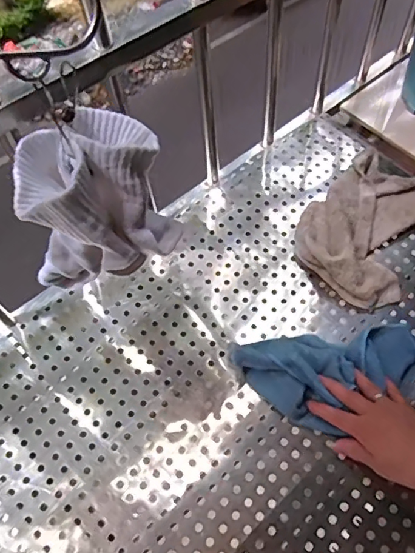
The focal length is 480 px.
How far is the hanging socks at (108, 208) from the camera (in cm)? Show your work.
Edges: (76, 108), (124, 275)
True size: about 12.3 cm
Size in pixels = sqrt((124 - 76)^2 + (275 - 108)^2) = 174 px
Depth = focal length * true size / size in pixels = 480 * 12.3 / 174 = 33.9 cm
